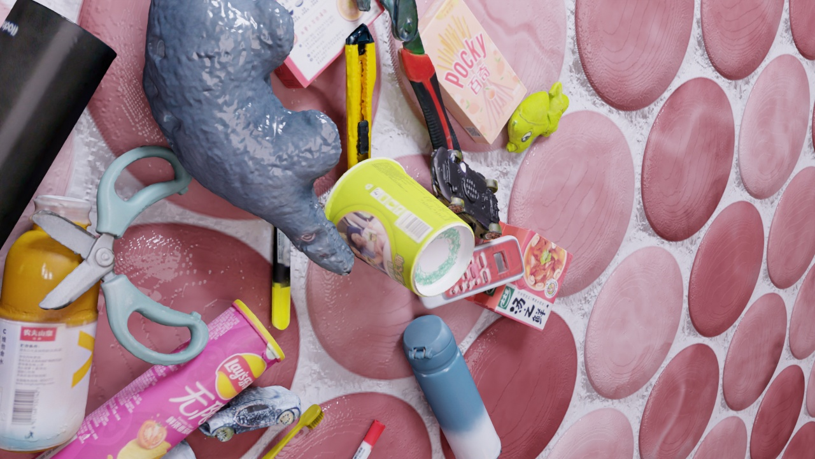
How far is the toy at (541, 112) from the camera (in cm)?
72.1
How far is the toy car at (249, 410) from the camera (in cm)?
57.3
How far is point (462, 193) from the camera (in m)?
0.632
